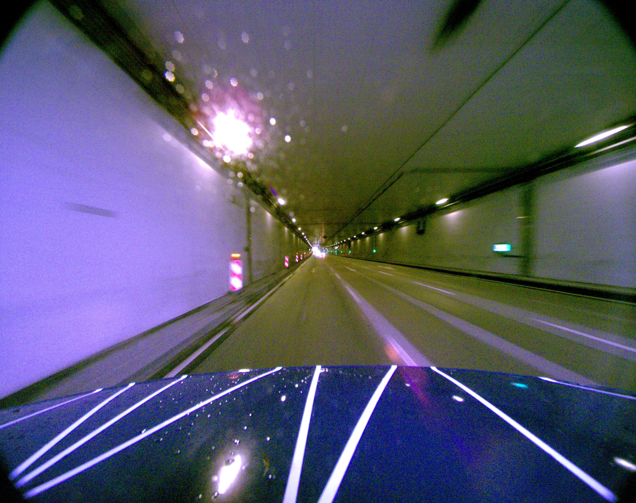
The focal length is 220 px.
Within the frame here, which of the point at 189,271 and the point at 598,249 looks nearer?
the point at 189,271

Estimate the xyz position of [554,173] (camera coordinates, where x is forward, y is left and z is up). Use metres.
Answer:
(8.75, -9.23, 3.14)

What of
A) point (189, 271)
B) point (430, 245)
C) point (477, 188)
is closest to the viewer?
point (189, 271)

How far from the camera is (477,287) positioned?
817 centimetres

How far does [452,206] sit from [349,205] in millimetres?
7046

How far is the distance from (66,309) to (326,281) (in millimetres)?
10212

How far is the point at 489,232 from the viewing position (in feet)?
39.9

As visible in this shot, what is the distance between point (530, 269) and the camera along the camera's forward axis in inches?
388

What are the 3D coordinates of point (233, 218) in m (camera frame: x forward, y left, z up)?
(8.54, 3.28, 1.37)

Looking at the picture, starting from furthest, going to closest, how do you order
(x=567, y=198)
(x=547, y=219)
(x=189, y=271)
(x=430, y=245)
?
(x=430, y=245) > (x=547, y=219) > (x=567, y=198) > (x=189, y=271)

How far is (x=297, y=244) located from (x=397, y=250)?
51.0 ft

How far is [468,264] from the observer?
14.0 metres

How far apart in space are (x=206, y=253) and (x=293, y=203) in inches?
383

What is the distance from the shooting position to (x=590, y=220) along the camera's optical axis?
25.2 feet

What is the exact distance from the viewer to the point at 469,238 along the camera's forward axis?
13.8m

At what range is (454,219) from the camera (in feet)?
49.9

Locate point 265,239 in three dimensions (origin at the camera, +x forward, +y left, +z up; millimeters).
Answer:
(13756, 3290, 914)

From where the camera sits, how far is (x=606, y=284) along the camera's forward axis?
714 cm

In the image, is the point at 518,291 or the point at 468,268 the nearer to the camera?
the point at 518,291

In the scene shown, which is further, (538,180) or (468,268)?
(468,268)

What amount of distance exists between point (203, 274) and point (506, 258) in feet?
44.4

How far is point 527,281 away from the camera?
8.65 meters

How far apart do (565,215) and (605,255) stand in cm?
190
